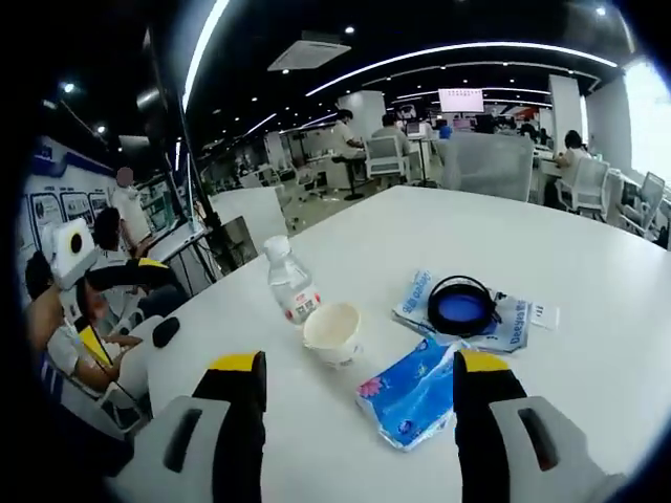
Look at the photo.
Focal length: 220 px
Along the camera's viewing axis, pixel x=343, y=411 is 23.1 centimeters out.
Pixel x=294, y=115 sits 488.4 centimeters from the camera.
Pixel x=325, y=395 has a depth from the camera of 25.5 centimeters.
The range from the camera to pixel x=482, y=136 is 79.2 centimeters.
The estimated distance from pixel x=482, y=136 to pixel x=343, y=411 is 112.1 centimeters.
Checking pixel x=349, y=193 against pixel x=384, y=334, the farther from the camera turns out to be pixel x=349, y=193.
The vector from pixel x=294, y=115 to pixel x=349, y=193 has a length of 301.2 centimeters.
